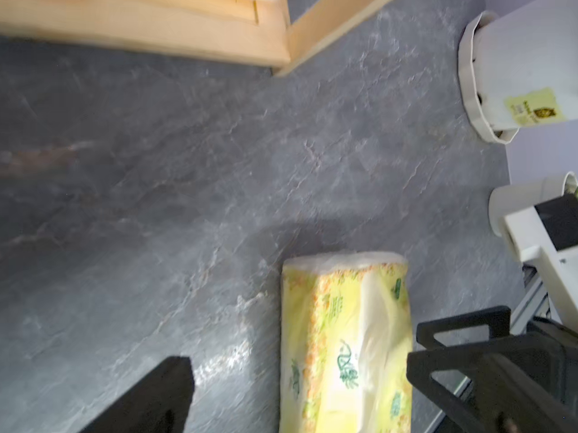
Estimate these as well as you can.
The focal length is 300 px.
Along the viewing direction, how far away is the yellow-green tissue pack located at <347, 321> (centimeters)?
18.9 centimetres

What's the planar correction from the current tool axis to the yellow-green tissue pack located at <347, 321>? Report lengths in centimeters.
Right 1.2 centimetres; down 6.0 centimetres

